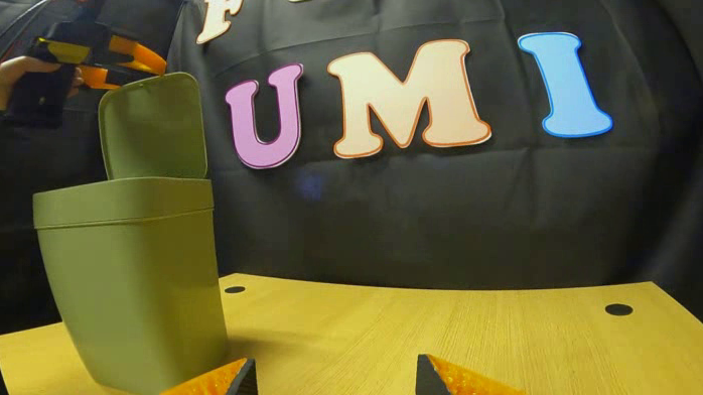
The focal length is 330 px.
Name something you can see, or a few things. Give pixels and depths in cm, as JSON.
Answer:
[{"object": "wooden table", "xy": [499, 331], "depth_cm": 44.7}, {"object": "olive-green bin", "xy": [135, 280], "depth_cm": 25.7}]

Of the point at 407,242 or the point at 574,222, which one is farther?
the point at 407,242

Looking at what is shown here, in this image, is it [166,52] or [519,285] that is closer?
[519,285]

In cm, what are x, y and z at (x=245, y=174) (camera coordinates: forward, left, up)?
(93.7, 32.4, 8.2)

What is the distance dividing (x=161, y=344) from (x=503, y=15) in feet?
3.153

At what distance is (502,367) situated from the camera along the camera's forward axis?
1.100ft

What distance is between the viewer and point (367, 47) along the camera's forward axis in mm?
751

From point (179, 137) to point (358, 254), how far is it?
0.531 m

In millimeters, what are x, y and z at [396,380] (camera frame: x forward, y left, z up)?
(344, -61, -265)

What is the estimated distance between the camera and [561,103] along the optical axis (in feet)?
1.814

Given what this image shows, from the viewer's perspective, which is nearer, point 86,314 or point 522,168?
point 86,314

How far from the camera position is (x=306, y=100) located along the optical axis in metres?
0.827

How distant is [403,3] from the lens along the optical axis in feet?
2.318

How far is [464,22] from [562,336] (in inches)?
30.78

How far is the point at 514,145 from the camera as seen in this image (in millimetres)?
610

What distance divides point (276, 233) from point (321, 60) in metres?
0.573

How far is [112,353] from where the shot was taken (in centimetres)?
25.4

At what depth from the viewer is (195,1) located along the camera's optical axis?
106.5cm
